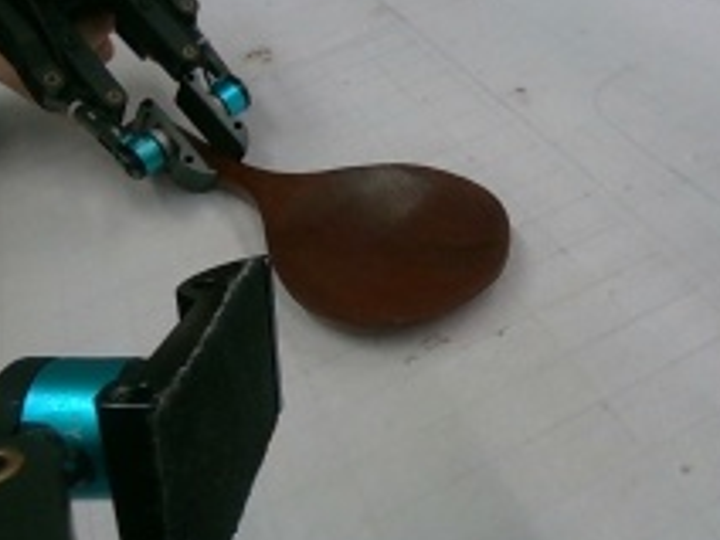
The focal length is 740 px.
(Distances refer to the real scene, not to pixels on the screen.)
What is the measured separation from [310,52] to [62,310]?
0.628 ft

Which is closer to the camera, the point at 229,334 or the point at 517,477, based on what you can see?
the point at 229,334

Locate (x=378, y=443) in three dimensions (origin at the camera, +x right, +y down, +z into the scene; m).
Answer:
(0.006, 0.049, 0.210)

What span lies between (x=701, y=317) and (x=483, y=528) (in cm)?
9.2

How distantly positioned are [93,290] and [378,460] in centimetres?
14.5

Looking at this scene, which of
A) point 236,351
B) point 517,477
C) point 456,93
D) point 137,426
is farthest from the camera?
point 456,93

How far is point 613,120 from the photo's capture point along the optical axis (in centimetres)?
29.4

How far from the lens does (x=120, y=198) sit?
33.8 centimetres

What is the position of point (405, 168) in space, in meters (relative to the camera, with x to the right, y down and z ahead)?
(0.018, -0.039, 0.280)

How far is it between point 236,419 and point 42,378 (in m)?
0.02

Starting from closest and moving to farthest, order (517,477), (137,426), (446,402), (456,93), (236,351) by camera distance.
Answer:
(137,426), (236,351), (517,477), (446,402), (456,93)

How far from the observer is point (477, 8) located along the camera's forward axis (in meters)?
0.39

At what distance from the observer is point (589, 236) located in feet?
0.82

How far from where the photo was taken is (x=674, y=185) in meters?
0.26

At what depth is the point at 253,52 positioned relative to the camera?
41.4 cm

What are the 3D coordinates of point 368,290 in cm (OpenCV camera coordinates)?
(0.3, 0.7, 24.2)

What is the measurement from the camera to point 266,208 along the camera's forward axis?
0.29 m

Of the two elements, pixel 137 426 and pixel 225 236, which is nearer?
pixel 137 426

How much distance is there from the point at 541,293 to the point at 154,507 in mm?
184

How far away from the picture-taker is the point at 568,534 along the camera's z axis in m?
0.18

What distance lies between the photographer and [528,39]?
0.36m

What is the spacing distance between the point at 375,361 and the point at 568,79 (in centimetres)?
17.0

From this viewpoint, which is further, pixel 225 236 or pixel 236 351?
pixel 225 236
